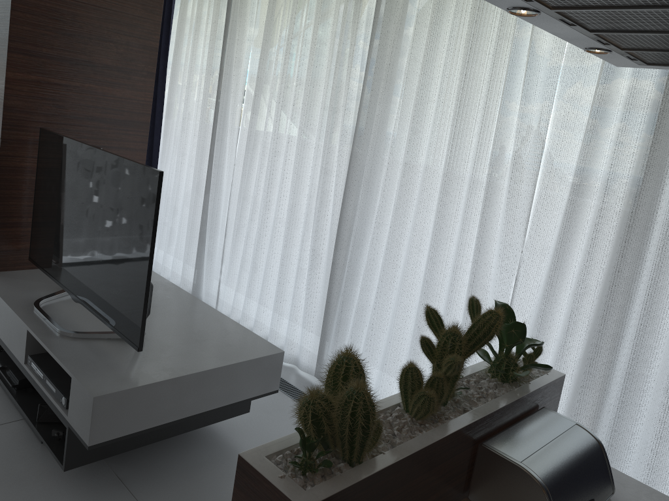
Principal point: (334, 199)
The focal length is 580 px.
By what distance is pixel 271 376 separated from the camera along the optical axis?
2597 millimetres

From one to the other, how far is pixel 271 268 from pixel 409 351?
1.20 meters

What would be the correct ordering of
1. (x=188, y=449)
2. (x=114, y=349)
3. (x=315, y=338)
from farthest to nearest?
(x=315, y=338) > (x=188, y=449) > (x=114, y=349)

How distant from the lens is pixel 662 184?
2172 mm

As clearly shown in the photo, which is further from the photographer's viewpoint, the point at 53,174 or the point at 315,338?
the point at 315,338

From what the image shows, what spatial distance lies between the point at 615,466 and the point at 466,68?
1782 millimetres

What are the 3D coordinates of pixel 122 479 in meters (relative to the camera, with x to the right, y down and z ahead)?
(-0.87, 1.14, 2.36)

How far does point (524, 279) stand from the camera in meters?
2.52

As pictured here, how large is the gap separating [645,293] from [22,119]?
2980 mm

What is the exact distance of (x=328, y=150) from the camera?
3.37 meters

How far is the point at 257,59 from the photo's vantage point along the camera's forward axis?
12.7 feet

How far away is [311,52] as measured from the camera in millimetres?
3449

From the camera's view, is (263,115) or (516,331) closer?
(516,331)

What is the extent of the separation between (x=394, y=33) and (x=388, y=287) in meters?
1.32

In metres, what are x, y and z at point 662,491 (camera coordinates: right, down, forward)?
(1.22, 1.09, 2.16)

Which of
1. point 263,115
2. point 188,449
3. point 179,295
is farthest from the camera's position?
point 263,115

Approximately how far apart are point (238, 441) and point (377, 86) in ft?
6.34

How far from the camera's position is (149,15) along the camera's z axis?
3.31 m

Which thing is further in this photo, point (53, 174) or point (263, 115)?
point (263, 115)

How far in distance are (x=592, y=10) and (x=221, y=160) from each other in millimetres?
3528

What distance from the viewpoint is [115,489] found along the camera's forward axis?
2.29m

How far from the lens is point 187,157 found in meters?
4.51

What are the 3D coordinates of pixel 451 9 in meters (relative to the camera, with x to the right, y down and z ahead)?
(0.57, -0.93, 2.83)
